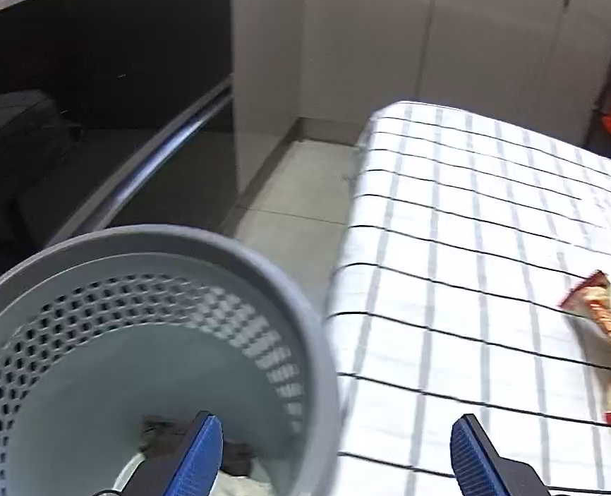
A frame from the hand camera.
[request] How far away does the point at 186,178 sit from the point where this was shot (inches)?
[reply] 27.9 in
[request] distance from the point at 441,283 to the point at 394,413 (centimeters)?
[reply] 11.4 cm
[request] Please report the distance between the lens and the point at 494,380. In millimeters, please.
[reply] 234 mm
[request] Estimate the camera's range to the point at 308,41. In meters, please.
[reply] 1.182 m
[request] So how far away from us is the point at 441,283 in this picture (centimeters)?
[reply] 29.7 cm
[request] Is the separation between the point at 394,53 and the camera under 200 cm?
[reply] Yep
